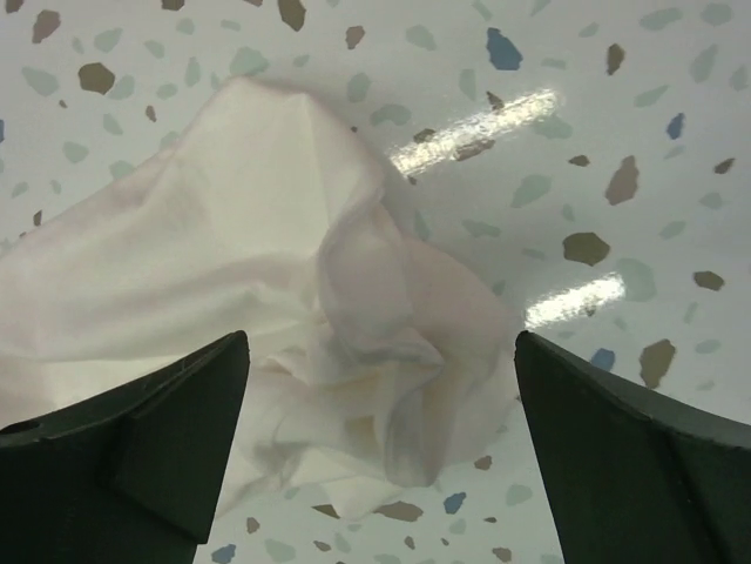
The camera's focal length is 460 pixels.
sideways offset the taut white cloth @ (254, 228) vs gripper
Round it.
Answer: 6 cm to the left.
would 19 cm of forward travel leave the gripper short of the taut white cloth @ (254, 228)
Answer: No.
